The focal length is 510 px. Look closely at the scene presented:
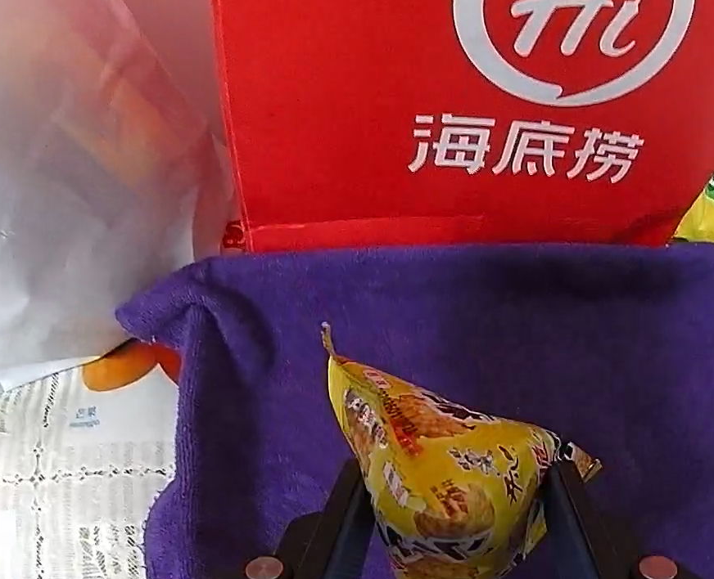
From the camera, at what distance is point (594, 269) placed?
224 mm

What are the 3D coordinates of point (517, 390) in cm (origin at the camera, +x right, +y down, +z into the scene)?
(6.9, 4.4, 20.9)

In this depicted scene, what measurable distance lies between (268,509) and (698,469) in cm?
19.1

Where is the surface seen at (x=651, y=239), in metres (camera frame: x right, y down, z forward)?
(0.151, -0.030, 0.229)

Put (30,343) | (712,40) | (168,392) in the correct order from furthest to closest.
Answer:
(168,392), (30,343), (712,40)

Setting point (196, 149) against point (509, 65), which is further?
point (196, 149)

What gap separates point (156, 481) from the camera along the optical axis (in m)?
0.18

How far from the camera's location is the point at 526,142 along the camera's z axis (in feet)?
0.58

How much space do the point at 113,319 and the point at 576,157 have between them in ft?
0.66

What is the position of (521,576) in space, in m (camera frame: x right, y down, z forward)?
(0.058, 0.108, 0.159)

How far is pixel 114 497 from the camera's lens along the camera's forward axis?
17.7 cm

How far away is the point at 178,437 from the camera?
16.4 cm

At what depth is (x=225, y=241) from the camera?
243mm

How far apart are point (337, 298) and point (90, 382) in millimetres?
124

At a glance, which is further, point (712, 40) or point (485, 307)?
point (485, 307)

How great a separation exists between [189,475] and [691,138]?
237 mm

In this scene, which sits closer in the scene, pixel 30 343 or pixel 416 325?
pixel 30 343

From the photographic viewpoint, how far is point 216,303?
19.7cm

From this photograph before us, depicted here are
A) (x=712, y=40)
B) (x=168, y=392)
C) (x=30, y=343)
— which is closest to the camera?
(x=712, y=40)

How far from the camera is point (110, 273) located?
0.600ft

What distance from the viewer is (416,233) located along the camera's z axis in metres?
0.21

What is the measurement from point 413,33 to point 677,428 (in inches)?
8.05

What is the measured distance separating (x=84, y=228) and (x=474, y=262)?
0.16 metres
